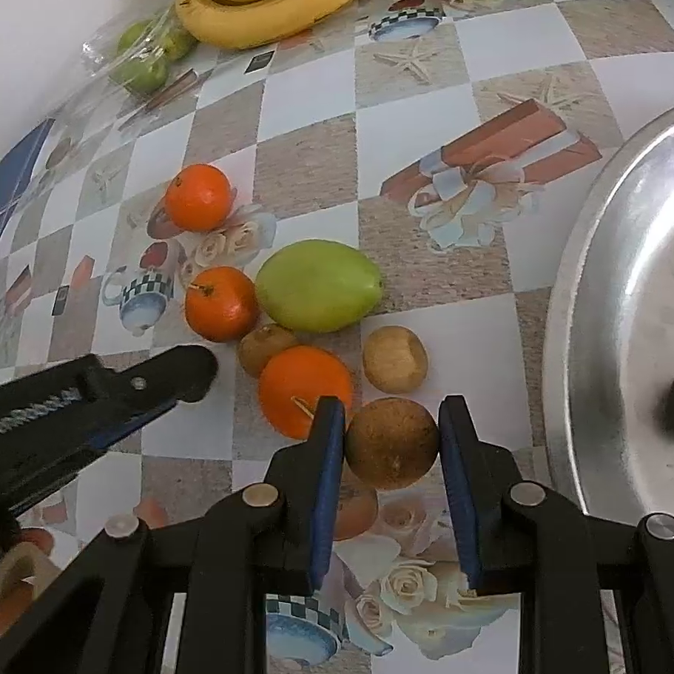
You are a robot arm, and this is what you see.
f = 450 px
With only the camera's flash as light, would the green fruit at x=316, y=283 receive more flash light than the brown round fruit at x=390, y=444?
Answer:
no
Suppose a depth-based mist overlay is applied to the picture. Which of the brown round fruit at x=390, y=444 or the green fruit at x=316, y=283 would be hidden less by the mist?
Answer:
the brown round fruit
